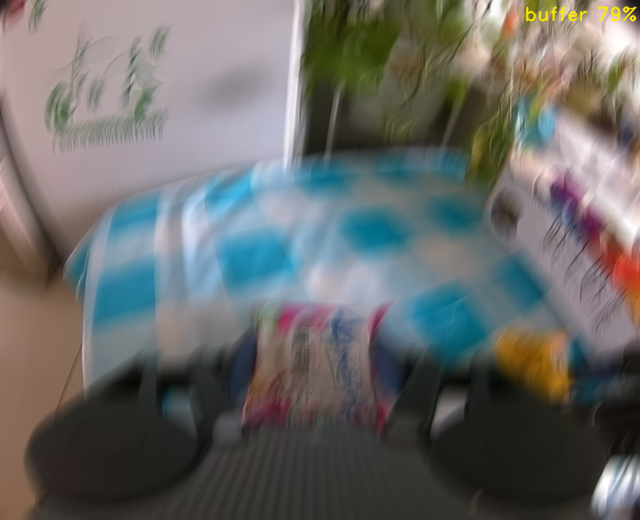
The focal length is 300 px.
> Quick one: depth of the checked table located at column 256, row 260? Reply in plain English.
It's about 0.231 meters away.
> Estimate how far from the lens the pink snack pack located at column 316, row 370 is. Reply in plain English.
The depth is 0.138 meters.
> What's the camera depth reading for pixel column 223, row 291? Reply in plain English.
The camera is 0.206 meters from pixel column 223, row 291.
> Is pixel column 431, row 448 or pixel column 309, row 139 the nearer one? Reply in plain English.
Pixel column 431, row 448.
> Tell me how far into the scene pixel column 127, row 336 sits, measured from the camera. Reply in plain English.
It's about 0.169 meters away.
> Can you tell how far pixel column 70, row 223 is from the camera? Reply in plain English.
Estimated at 0.425 meters.
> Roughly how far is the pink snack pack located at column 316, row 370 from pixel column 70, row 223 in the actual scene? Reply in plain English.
It's about 0.570 meters.
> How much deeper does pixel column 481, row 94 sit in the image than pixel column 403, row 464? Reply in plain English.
0.362 meters, approximately.
